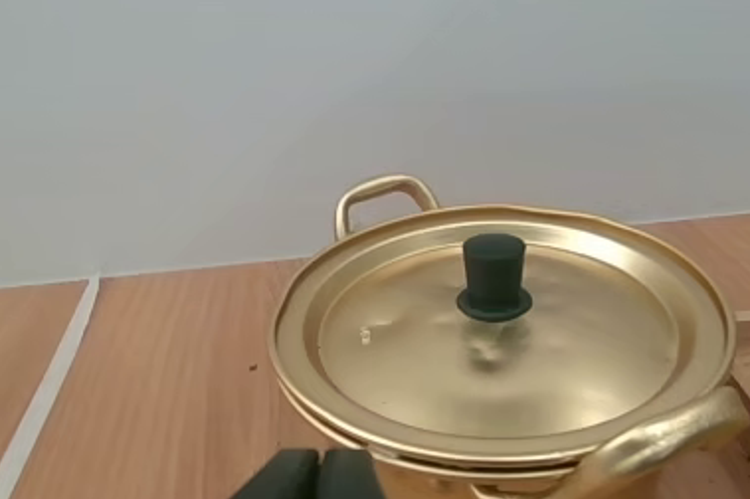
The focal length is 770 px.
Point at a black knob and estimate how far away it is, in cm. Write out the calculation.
Location: (495, 298)
Opposite edges: (494, 234), (494, 321)
Size in pixels = 321 − 234 = 87 px
True size ≈ 3.1 cm
Depth = focal length × true size / size in pixels = 770 × 3.1 / 87 = 27.4 cm
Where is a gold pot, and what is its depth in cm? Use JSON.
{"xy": [517, 357], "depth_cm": 26.0}
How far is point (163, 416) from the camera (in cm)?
36.3
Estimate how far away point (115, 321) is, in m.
0.44
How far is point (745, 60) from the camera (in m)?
0.46
